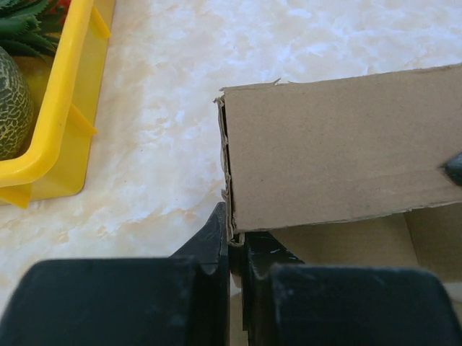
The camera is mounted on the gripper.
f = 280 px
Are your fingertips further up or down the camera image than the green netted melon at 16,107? down
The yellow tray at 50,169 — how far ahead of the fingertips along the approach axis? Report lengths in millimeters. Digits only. 36
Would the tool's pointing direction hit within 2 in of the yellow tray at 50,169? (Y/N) N
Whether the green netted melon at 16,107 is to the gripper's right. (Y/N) N
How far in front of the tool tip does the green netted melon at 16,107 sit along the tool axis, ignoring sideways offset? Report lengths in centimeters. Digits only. 7.9
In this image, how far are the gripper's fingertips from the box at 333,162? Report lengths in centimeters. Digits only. 6.8
